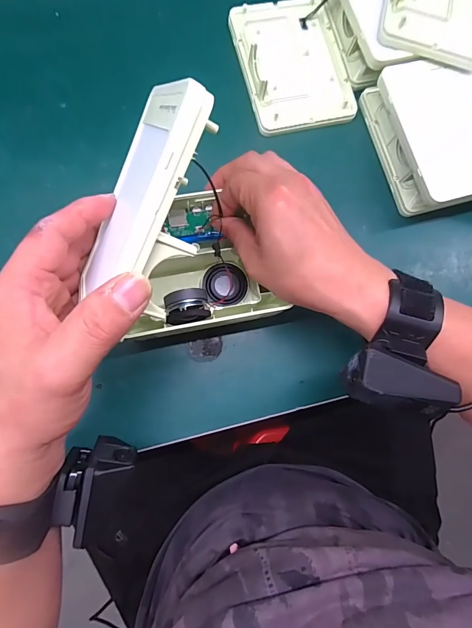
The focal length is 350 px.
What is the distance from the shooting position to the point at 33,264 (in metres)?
0.186

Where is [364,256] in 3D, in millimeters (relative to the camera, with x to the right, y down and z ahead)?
(90, -40, 249)

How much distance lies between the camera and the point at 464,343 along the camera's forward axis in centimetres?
23.6

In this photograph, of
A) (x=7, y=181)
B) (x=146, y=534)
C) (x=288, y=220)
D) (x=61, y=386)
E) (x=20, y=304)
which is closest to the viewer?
(x=61, y=386)

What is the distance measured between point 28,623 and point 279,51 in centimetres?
49.1

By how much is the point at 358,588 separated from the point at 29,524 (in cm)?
22.3

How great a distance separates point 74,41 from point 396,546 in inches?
20.91

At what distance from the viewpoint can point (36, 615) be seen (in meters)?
0.227

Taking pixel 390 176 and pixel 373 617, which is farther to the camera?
pixel 390 176

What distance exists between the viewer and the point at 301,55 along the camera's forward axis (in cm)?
34.1

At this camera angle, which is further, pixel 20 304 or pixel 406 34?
pixel 406 34

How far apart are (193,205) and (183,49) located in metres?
0.184

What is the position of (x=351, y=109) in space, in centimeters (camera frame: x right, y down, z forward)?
(11.4, -20.0, 34.5)

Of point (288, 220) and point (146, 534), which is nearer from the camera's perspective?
point (288, 220)

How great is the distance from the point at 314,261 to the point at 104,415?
21.4 cm

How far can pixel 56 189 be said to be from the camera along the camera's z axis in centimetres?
31.2

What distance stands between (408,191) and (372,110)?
0.090m

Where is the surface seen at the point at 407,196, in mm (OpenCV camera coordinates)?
(166, -114, 340)

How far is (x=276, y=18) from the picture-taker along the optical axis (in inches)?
13.63

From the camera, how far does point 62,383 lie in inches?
6.10

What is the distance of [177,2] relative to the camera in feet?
1.145

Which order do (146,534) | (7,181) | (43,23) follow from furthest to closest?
(146,534) → (43,23) → (7,181)

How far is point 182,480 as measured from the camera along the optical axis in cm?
46.9
